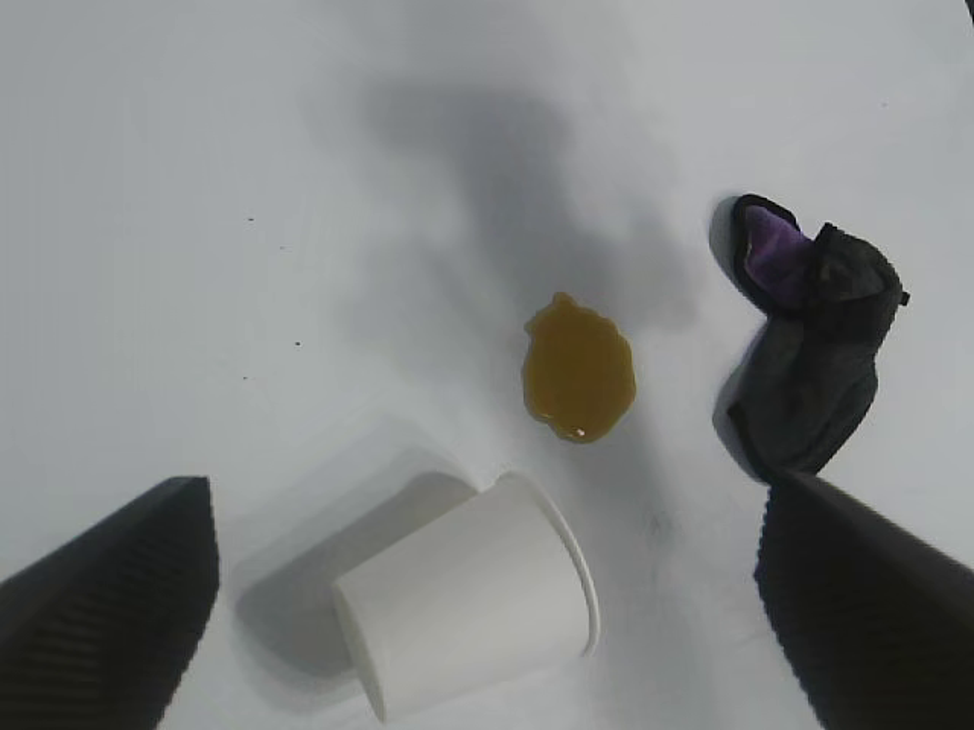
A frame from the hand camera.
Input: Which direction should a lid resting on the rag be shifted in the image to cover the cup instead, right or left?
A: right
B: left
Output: B
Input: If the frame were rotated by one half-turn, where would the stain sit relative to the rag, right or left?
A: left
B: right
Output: B
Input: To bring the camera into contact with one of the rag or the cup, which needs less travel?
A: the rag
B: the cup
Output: B
